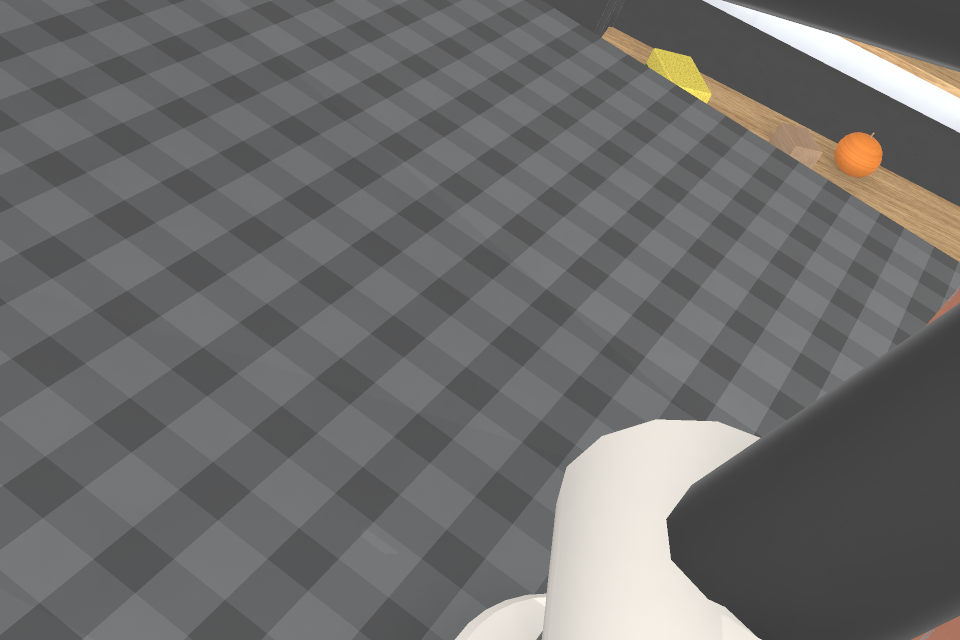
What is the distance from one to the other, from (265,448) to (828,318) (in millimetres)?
433

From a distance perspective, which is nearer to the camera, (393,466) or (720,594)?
(720,594)

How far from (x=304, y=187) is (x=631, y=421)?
241 mm

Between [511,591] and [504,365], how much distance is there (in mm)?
149

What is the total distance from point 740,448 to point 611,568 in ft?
0.22

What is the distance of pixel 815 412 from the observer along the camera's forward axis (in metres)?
0.33

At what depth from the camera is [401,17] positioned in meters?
0.88

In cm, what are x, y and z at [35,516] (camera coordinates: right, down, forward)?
(-18.2, 8.1, 45.8)

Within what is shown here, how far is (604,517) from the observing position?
0.38 metres

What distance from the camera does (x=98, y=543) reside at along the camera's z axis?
0.46 m

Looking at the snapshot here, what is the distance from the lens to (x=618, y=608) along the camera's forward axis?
34.4 cm

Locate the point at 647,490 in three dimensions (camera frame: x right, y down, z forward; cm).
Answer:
(5.6, 5.7, 37.6)

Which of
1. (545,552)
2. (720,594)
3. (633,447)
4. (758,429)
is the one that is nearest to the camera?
(720,594)

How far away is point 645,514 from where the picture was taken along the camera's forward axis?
1.207 ft

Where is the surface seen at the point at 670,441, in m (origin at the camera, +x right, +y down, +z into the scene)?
(0.067, 0.043, 0.391)

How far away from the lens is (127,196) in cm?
61.6

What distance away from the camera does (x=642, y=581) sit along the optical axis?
1.139 feet

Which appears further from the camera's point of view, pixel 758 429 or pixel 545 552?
pixel 758 429

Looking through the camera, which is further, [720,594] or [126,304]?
[126,304]

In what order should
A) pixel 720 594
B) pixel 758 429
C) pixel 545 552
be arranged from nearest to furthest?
pixel 720 594
pixel 545 552
pixel 758 429

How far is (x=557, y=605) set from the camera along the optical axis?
370 mm

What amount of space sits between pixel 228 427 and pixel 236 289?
0.315 feet

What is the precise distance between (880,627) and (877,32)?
171 mm
